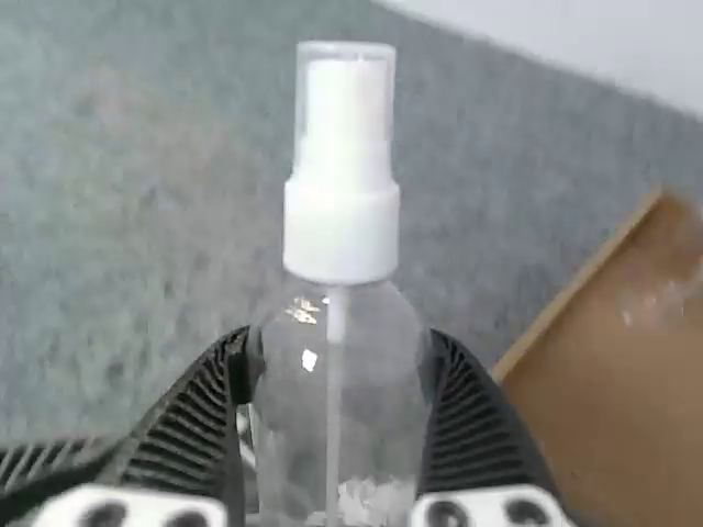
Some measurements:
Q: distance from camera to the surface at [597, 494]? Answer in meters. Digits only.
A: 0.305
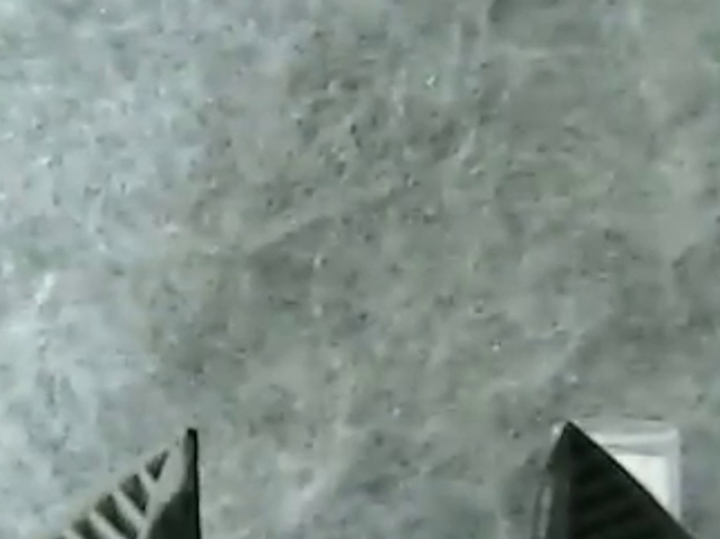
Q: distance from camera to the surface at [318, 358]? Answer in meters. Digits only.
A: 0.138
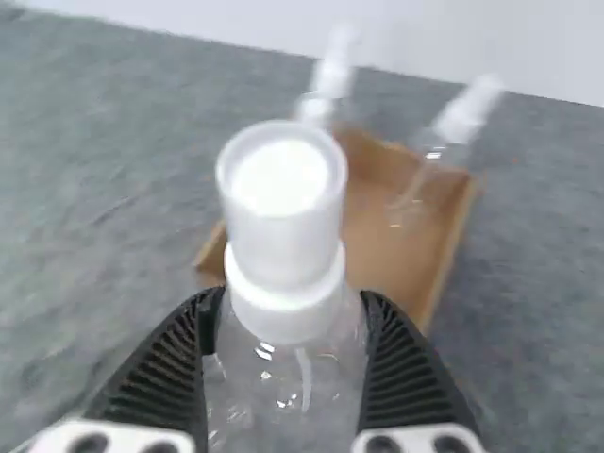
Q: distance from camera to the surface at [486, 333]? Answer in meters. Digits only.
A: 0.305
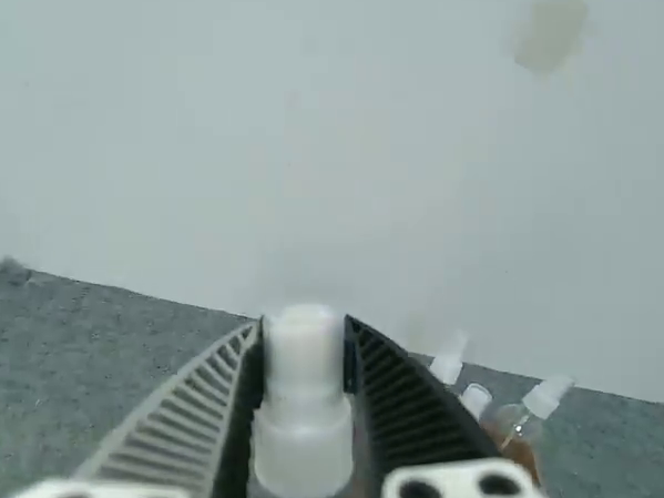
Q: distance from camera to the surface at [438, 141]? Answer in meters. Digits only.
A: 0.457
